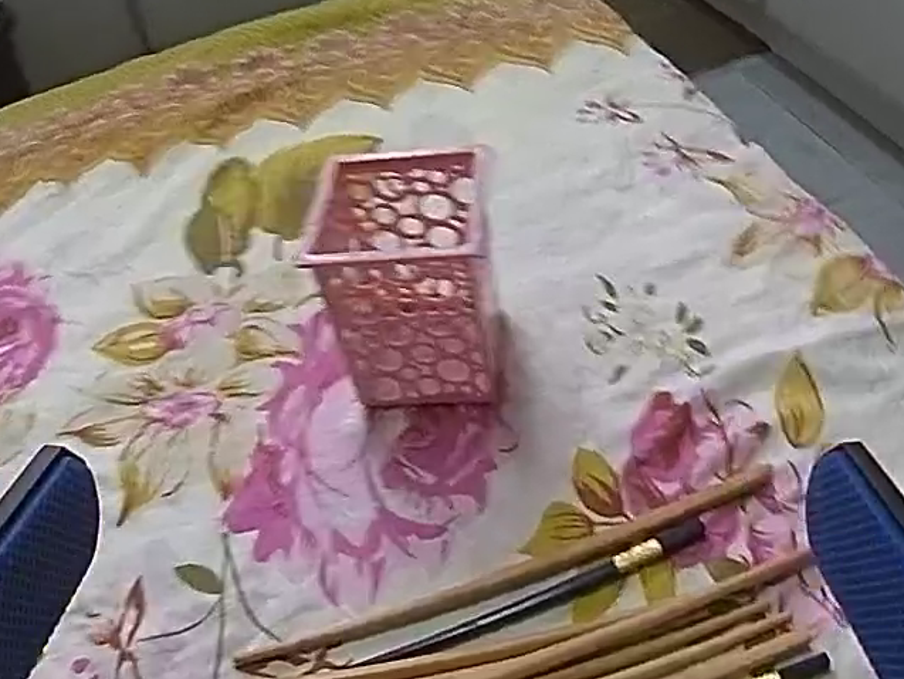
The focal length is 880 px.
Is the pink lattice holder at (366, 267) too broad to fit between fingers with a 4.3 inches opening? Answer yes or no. No.
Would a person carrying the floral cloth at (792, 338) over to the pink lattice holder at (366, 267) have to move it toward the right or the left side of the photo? left
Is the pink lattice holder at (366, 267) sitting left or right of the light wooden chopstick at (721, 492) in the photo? left
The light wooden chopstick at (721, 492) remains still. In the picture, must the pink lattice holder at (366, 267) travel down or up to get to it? down
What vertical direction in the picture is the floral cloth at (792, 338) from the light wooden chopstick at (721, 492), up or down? up
